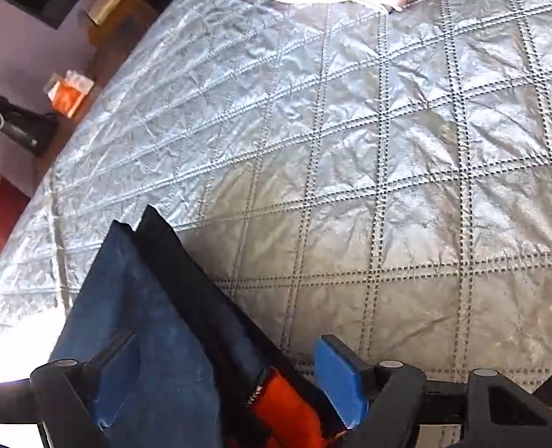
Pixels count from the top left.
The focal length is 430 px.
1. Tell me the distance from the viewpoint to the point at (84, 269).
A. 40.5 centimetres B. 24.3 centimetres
A
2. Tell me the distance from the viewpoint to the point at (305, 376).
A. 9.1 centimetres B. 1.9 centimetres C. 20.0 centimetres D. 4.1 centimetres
C
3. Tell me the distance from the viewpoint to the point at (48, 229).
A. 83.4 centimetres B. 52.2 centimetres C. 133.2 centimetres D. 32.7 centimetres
B
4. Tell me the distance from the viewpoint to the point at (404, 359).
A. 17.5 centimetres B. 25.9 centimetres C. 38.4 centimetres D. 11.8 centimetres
A
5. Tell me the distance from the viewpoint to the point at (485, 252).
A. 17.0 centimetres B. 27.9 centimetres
A
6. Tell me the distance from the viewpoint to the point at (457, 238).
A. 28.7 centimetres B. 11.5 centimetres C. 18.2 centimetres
C
